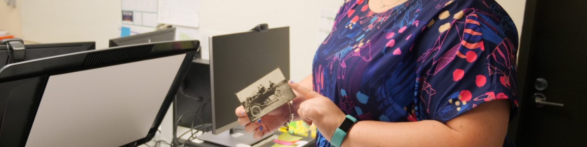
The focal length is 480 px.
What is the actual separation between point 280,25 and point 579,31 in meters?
1.45

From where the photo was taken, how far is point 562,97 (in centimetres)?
219

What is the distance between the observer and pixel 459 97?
0.84 m

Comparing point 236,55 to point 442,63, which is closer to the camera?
point 442,63

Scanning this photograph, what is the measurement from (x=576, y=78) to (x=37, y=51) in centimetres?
212

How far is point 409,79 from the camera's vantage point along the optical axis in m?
0.93

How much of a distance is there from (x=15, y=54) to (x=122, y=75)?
1.71 feet

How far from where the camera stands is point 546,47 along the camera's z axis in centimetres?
216

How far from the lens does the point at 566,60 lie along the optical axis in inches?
84.1

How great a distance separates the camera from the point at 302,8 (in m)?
2.62

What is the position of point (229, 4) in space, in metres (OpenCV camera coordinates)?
(-0.38, -0.41, 2.87)

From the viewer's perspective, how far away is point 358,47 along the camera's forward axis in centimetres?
101

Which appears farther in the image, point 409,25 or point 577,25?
point 577,25

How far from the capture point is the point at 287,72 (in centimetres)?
195

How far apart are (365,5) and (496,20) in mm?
351

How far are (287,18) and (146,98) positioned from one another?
5.30 feet

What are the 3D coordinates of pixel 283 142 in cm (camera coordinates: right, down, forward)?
(-4, 26, 183)

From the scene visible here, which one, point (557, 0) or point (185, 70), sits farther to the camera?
point (557, 0)

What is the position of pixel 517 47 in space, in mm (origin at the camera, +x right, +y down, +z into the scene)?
(434, -50, 943)

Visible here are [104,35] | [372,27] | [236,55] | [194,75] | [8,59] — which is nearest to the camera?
[372,27]

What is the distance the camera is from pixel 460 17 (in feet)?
2.91

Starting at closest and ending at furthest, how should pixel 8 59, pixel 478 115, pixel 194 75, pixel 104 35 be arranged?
pixel 478 115, pixel 8 59, pixel 194 75, pixel 104 35

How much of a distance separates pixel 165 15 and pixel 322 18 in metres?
1.13
